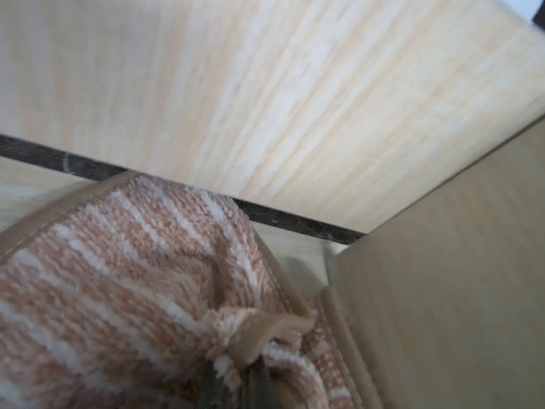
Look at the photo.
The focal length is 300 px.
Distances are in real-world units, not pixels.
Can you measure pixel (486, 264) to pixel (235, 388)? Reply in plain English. The real-world distance between pixel (486, 264) and pixel (235, 388) is approximately 0.080 meters.
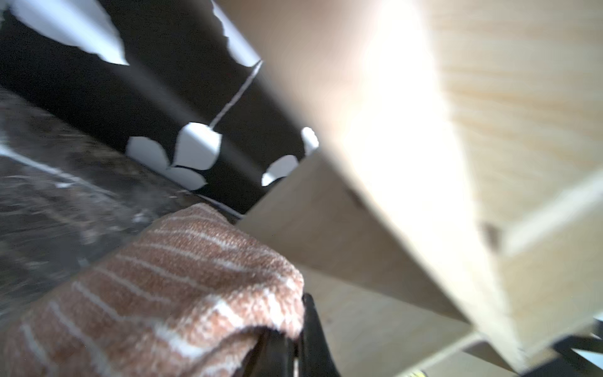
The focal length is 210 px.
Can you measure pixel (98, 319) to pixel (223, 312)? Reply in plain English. The real-world distance between pixel (98, 319) and pixel (223, 312) is approximately 0.050 meters.
